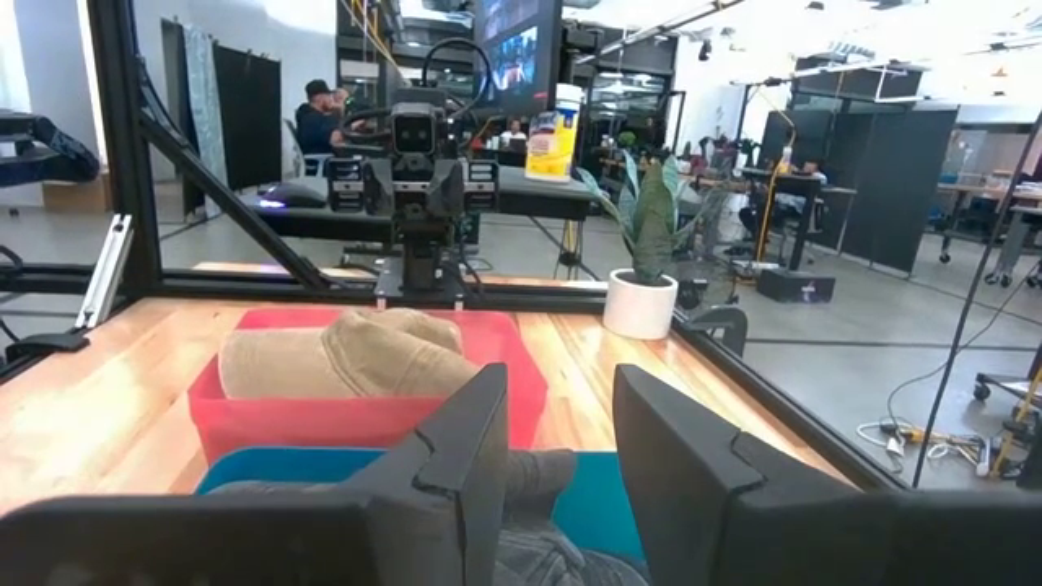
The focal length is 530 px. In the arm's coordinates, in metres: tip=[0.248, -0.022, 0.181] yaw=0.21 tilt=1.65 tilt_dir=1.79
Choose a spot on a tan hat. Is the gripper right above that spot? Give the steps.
Tan hat: at (350, 357)
Going straight down, the gripper lands: below the image
Gap right in the image ≈ -0.118 m
Gap up in the image ≈ 0.244 m
Image right, in the arm's axes = (cos(yaw), sin(yaw)) = (cos(0.21), sin(0.21)) = (0.978, 0.208)
Image up, in the arm's axes = (-sin(yaw), cos(yaw)) = (-0.208, 0.978)
Move = gap right × image right + gap up × image up = -0.118 × (0.978, 0.208) + 0.244 × (-0.208, 0.978) = (-0.166, 0.214) m
Goal = tip + move = (0.248, -0.022) + (-0.166, 0.214) = (0.082, 0.192) m
Distance to move = √((-0.166)² + 0.214²) = 0.271 m
Lined up (within 0.02 m)? 0.271 ≥ 0.02, so no
